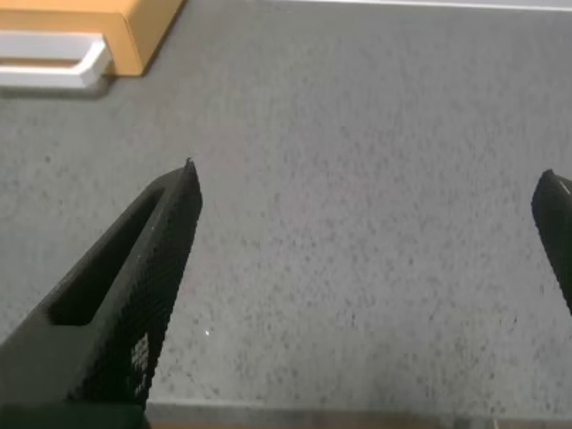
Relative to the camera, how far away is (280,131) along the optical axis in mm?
460

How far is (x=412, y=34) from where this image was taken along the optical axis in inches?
22.54

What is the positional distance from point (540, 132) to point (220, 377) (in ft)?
1.23

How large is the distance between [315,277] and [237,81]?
274 mm

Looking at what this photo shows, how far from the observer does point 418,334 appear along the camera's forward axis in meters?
0.31

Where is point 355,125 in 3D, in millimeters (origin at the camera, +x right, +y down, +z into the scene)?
(71, -90, 461)

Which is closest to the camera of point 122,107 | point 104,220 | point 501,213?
point 501,213

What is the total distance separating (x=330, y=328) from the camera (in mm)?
319

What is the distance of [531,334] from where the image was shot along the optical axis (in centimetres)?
30.3

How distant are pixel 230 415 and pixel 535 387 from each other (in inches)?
7.60

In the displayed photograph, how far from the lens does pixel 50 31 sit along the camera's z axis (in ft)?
1.65

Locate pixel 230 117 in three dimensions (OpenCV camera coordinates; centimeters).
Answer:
(-5.6, -10.0, 48.0)

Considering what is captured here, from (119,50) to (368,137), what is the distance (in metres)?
0.28

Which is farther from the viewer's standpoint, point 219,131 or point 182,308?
point 219,131

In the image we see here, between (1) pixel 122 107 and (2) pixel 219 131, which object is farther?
(1) pixel 122 107

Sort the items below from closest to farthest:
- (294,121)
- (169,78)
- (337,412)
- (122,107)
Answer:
1. (337,412)
2. (294,121)
3. (122,107)
4. (169,78)

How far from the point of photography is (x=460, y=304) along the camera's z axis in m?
0.32

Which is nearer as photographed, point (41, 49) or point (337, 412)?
point (337, 412)

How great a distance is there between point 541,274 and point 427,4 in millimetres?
452

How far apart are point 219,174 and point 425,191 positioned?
0.19 metres

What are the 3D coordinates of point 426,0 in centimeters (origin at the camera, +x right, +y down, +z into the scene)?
(19.9, -30.2, 62.7)

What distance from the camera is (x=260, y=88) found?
51.0 cm

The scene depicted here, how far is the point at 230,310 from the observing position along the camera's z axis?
1.099 ft
